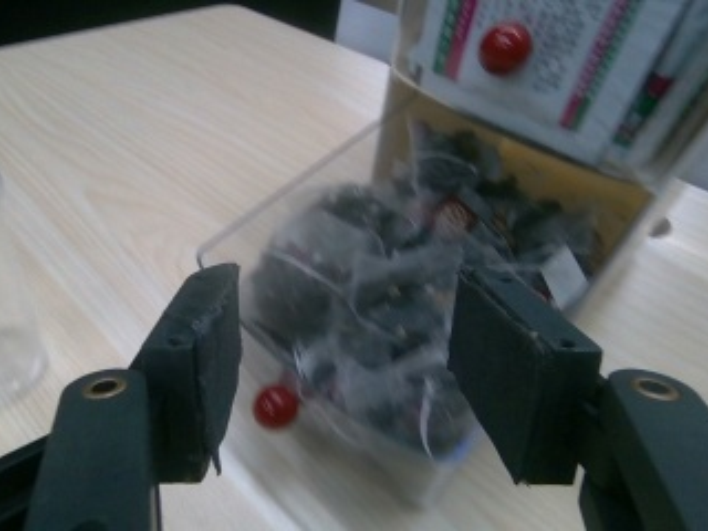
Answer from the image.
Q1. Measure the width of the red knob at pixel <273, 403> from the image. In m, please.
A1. 0.016m, roughly.

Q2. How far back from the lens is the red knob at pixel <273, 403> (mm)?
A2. Roughly 175mm from the viewpoint.

